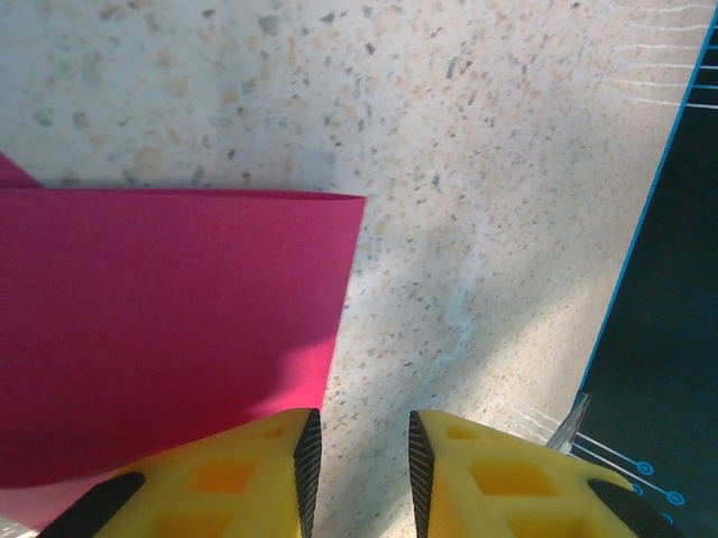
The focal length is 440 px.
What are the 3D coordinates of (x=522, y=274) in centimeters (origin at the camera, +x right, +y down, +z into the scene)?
(8.4, 0.3, 22.6)

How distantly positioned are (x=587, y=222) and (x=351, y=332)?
22.8 centimetres

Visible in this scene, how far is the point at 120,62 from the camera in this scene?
0.207 feet

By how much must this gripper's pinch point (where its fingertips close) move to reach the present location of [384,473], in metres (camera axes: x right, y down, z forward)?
(0.009, 0.051, 0.087)

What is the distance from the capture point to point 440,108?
125 mm

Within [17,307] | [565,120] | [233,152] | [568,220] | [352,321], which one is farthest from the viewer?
[568,220]

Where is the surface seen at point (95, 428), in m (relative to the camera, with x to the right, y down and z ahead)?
(-0.044, 0.027, 0.073)

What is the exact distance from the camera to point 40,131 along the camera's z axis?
0.194ft

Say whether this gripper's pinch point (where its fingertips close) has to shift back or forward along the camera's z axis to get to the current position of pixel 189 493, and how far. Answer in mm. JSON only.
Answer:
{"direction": "back", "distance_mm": 34}

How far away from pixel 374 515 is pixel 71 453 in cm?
14.8

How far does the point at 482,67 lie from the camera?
135 millimetres

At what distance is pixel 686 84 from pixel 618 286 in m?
0.240

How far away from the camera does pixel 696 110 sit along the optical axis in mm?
460

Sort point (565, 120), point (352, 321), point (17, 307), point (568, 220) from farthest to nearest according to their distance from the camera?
point (568, 220) → point (565, 120) → point (352, 321) → point (17, 307)

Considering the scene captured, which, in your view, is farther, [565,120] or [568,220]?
[568,220]

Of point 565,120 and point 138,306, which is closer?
point 138,306

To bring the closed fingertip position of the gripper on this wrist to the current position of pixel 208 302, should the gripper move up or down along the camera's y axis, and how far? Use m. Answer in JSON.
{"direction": "up", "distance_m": 0.028}

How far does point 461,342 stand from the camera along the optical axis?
0.195m

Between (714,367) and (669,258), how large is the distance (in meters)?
0.130

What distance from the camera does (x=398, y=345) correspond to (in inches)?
6.02

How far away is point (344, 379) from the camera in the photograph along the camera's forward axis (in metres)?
0.135

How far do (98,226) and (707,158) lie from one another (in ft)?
1.915

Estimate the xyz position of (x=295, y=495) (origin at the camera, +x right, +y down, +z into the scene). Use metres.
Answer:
(-0.010, 0.034, 0.065)

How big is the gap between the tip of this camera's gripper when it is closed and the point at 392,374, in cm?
6.5

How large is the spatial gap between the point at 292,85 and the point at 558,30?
0.131 meters

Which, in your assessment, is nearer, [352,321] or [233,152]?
[233,152]

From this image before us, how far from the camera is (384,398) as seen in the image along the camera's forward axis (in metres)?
0.158
